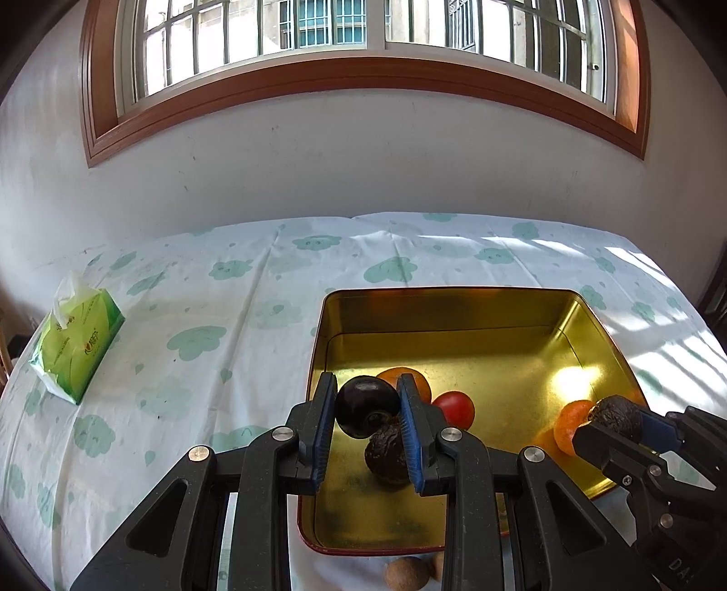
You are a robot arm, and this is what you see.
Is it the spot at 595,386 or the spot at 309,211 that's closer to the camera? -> The spot at 595,386
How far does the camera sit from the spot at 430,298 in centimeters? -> 22.0 centimetres
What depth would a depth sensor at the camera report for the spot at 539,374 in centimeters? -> 20.4 centimetres
